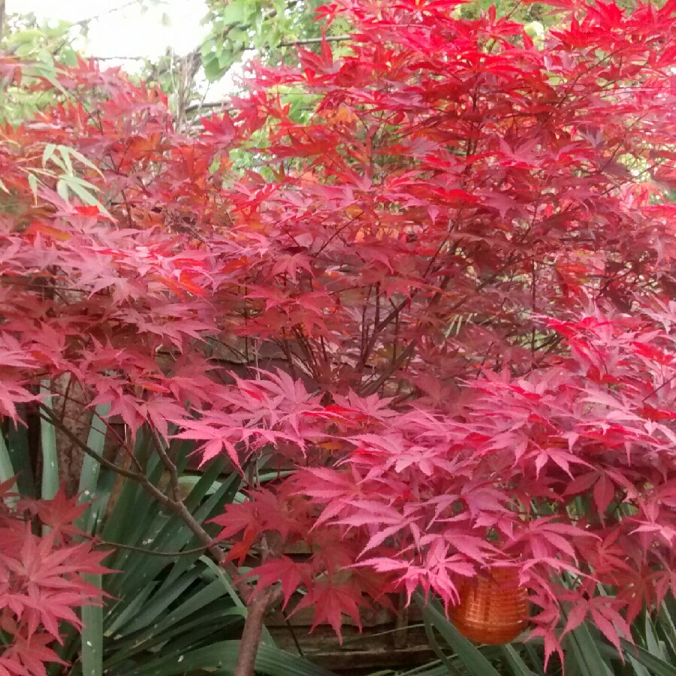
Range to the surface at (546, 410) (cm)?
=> About 117.1 centimetres
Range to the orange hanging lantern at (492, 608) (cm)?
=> About 131.7 centimetres
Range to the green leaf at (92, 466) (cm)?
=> About 188.1 centimetres
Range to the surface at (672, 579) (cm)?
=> About 119.8 centimetres
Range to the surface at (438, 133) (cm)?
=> About 148.5 centimetres
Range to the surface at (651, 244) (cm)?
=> About 148.3 centimetres
